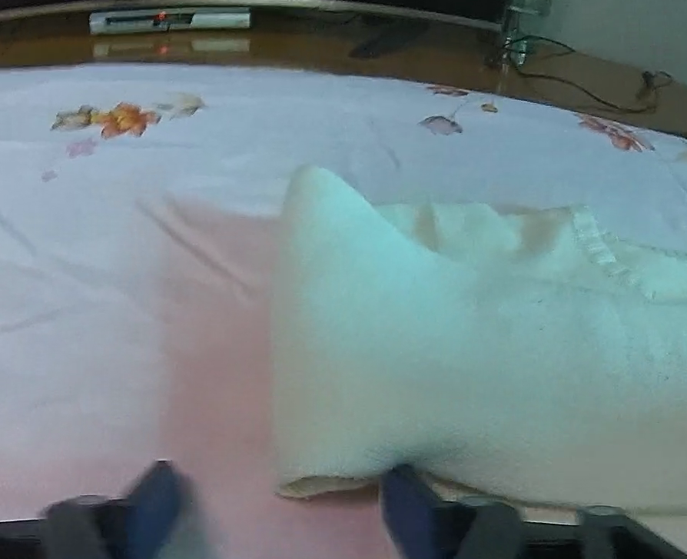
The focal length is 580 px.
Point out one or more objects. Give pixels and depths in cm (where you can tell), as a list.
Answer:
- white set-top box (170,19): 85.3 cm
- low wooden stand (628,91): 89.5 cm
- small cream knit garment (512,344)

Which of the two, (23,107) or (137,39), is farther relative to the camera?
(137,39)

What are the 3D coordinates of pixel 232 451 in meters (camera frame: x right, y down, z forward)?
(-0.033, 0.052, 0.165)

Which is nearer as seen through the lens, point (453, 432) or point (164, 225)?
point (453, 432)

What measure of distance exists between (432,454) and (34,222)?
21.3 centimetres

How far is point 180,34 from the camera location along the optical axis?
2.865 feet

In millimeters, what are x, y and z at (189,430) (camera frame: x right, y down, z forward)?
(-48, 46, 170)

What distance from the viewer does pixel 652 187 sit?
1.236 feet

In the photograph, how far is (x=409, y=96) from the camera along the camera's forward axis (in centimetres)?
43.9

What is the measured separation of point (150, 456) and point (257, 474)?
0.033m

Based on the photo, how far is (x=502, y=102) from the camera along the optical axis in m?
0.456

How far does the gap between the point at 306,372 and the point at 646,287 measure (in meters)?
0.190

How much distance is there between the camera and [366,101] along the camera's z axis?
1.366 ft

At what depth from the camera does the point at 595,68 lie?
0.978m

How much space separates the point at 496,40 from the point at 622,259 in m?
0.818

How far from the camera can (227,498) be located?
152mm

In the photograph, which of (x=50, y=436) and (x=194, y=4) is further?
(x=194, y=4)

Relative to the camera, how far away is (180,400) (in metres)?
0.178
